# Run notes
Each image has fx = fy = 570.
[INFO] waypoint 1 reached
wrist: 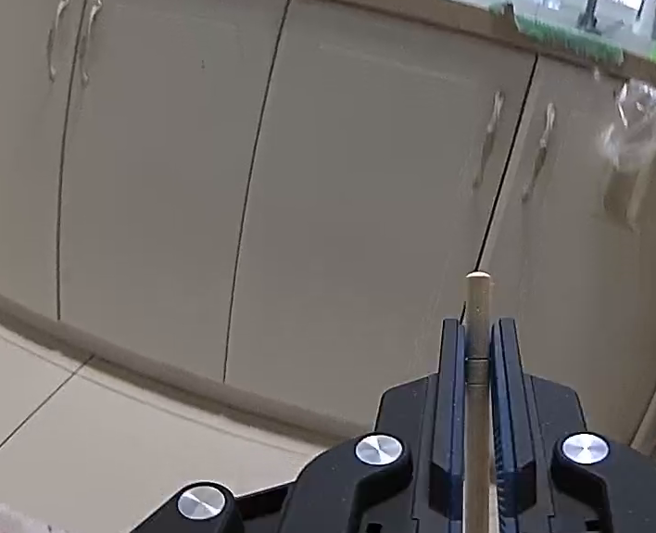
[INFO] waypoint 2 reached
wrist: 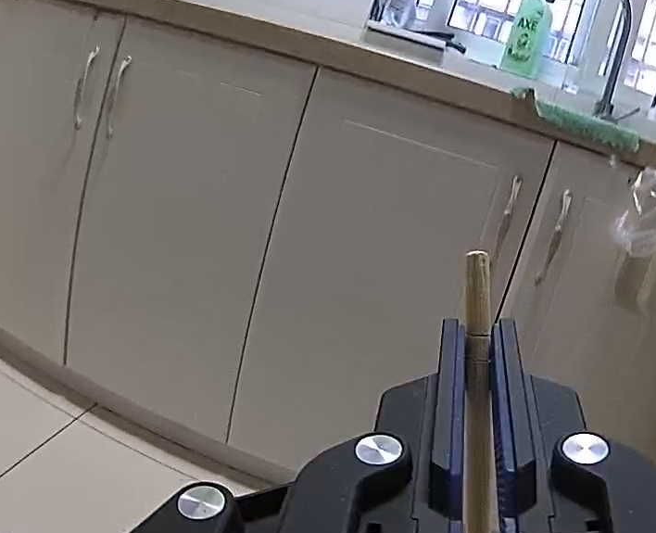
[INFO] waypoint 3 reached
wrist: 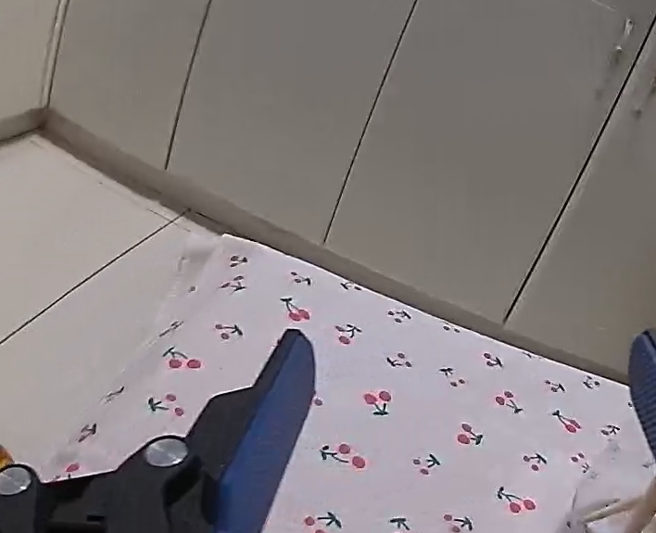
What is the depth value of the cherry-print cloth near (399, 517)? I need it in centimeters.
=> ~21 cm
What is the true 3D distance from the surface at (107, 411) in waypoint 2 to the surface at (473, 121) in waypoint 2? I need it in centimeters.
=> ~90 cm
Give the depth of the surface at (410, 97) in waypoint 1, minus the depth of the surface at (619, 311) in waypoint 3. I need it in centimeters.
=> -17 cm
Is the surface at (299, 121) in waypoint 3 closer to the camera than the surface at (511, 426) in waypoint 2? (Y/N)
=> N
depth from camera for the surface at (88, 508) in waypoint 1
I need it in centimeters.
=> ~78 cm
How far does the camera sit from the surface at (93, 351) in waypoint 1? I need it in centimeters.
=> ~109 cm
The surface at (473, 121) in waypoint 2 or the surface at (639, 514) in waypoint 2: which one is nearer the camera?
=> the surface at (639, 514) in waypoint 2
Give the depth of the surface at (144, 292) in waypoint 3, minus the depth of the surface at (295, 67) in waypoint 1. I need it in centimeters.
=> 15 cm
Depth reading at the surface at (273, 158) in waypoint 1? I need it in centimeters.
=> ~85 cm
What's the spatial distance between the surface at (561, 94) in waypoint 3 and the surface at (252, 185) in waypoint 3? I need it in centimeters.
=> ~60 cm
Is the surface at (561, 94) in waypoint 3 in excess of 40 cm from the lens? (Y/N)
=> Y
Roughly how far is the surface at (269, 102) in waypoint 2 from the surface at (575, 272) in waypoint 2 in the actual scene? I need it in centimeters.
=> ~52 cm
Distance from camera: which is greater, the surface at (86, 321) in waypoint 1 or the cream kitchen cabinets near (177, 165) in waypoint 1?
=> the surface at (86, 321) in waypoint 1
